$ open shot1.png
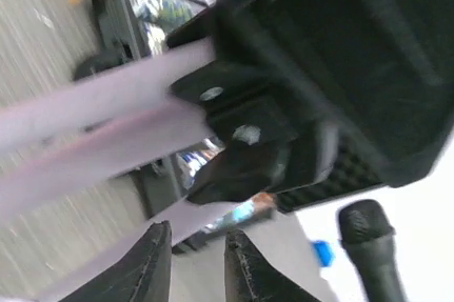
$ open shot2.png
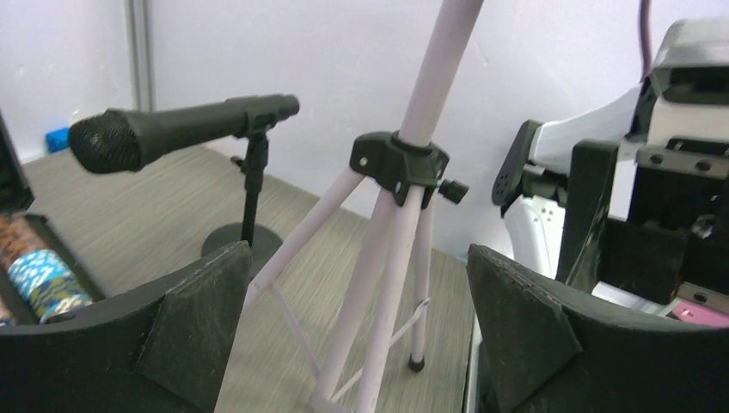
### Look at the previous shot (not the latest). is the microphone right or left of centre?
right

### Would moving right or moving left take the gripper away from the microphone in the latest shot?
right

